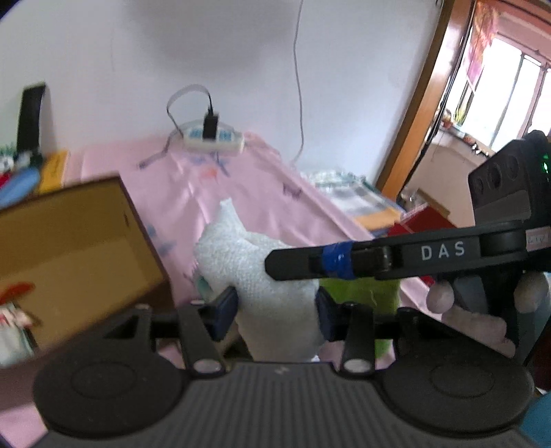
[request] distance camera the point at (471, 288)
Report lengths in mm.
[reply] 128 mm
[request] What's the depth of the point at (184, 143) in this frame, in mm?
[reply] 605 mm
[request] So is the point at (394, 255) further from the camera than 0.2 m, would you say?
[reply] no
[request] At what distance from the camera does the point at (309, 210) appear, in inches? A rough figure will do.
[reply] 20 in
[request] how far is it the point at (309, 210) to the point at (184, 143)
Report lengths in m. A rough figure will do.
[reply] 0.37 m
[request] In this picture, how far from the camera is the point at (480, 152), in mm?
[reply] 1689 mm
